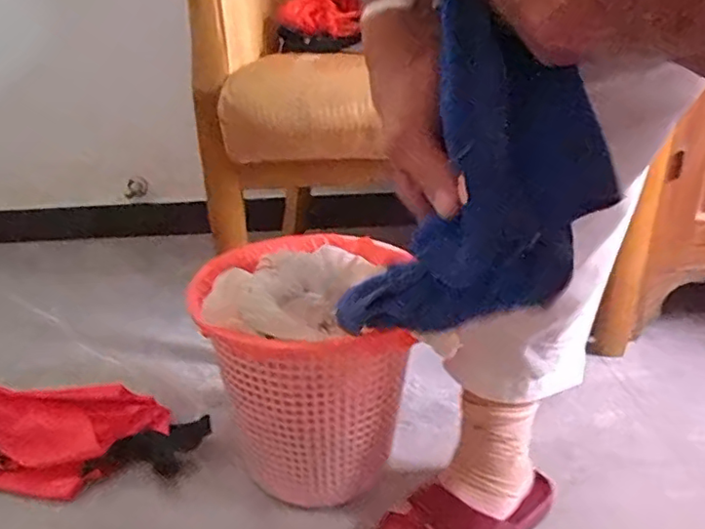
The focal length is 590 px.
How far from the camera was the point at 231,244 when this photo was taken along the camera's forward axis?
0.841m

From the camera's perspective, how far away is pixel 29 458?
652 mm

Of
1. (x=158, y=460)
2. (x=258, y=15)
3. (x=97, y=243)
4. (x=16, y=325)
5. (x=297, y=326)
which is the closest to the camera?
(x=297, y=326)

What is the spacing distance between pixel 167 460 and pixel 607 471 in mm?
521

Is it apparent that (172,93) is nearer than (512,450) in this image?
No

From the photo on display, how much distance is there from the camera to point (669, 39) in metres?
0.277

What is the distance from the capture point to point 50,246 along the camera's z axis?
130.1 centimetres

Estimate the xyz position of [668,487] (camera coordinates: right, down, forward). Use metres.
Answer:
(0.357, 0.253, 0.697)

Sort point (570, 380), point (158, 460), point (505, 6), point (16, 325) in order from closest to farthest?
point (505, 6)
point (570, 380)
point (158, 460)
point (16, 325)

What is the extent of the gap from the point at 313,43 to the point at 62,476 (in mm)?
707

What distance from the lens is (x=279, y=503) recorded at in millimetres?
648

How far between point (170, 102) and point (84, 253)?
434mm

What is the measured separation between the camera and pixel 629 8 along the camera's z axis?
0.272m

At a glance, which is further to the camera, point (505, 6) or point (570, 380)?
point (570, 380)

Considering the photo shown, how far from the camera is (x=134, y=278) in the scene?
1.239 meters

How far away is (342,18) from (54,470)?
0.764 meters

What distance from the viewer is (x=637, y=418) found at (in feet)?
2.685

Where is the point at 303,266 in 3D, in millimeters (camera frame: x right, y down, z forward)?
(-56, 3, 661)

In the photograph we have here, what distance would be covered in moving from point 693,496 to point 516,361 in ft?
1.062

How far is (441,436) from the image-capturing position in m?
0.785

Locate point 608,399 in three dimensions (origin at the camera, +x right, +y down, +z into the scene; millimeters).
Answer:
(356, 188, 850)

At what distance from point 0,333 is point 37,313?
0.077 m

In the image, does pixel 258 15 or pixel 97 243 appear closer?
pixel 258 15
